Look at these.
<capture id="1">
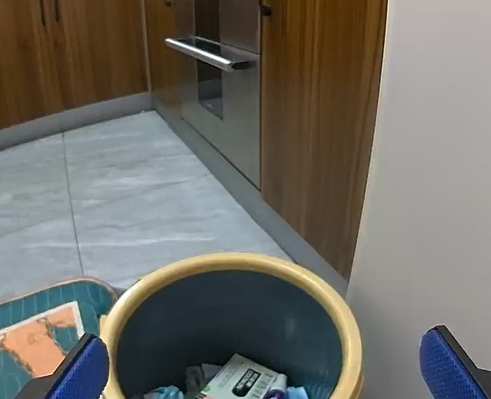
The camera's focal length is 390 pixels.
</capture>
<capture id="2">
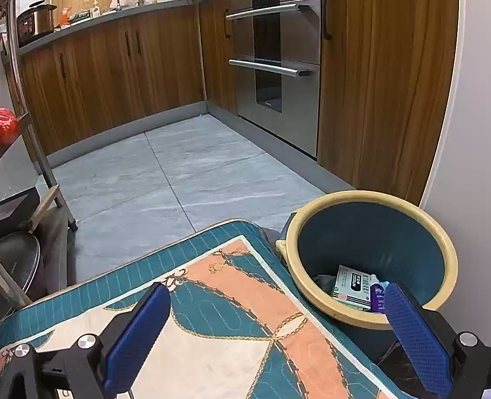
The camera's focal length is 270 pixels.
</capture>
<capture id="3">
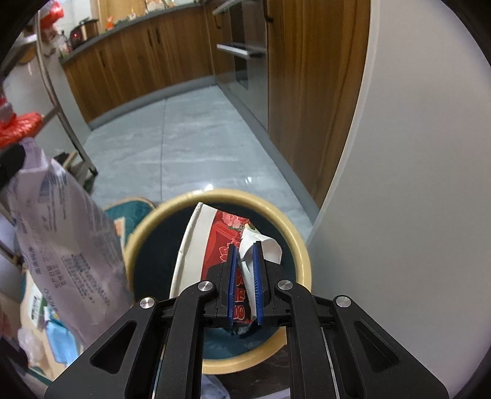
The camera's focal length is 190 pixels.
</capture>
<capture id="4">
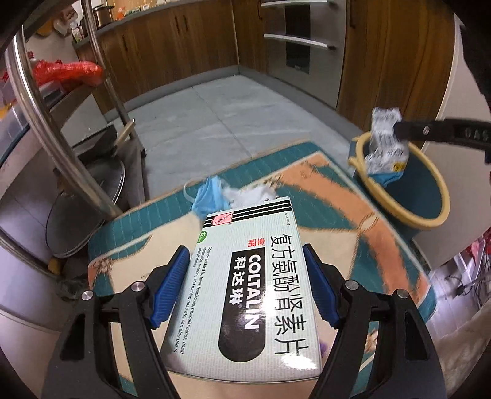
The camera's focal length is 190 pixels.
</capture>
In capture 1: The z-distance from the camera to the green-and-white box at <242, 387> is 0.461 m.
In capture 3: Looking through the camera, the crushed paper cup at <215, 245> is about 0.143 m away.
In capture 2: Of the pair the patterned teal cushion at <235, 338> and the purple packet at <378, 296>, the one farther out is the purple packet.
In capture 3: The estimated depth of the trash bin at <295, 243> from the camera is 0.232 m.
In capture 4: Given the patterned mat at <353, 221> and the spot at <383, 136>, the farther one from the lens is the patterned mat at <353, 221>.
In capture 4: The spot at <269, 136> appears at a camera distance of 0.776 m.
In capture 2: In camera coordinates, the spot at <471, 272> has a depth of 0.338 m.
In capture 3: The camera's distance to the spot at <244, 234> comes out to 0.144 m.
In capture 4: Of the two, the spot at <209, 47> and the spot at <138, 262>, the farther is the spot at <209, 47>.
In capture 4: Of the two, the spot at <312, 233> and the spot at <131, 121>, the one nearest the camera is the spot at <312, 233>.
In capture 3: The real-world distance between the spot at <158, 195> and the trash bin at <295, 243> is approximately 0.580 m.
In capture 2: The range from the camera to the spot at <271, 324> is 0.290 m.
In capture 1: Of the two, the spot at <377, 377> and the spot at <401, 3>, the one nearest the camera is the spot at <401, 3>.
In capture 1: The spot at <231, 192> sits 1.079 m from the camera.
